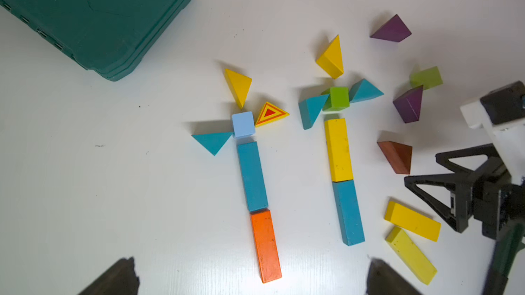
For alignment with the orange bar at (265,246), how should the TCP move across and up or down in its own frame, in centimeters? 1.9 cm right, then 18.9 cm down.
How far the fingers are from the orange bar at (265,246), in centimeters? 25.4 cm.
